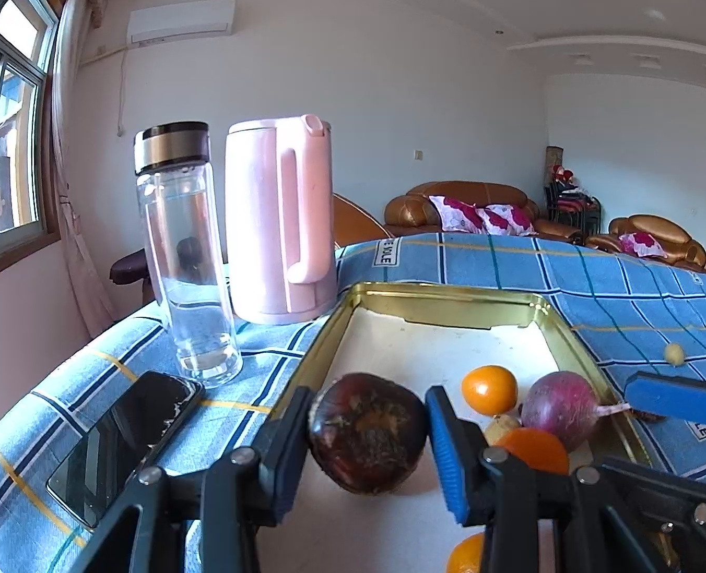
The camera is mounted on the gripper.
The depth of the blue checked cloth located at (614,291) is 36.0 cm.
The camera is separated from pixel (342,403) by 9.5 cm.
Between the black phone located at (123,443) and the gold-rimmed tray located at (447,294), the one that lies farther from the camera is the gold-rimmed tray.
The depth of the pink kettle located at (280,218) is 31.4 cm.
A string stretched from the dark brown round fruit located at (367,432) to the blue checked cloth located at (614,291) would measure 47.2 cm.
